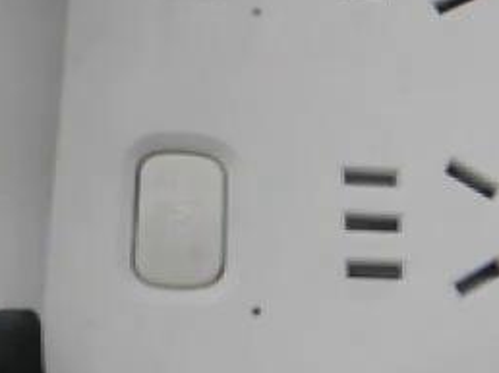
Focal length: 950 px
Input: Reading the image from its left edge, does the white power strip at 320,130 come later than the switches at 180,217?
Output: Yes
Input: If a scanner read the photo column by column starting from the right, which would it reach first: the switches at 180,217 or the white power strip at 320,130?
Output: The white power strip
